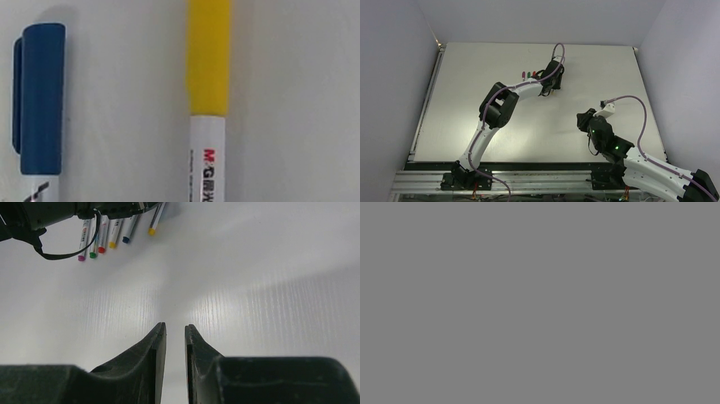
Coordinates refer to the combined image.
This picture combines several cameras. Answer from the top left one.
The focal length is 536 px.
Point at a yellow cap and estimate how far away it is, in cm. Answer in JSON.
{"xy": [209, 38], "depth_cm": 15.0}
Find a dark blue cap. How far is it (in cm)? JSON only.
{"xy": [41, 94], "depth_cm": 14.6}
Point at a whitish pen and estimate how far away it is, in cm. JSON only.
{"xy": [205, 171], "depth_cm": 14.9}
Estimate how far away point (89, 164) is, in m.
0.154
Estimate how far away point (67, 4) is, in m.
0.155
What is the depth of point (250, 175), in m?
0.160
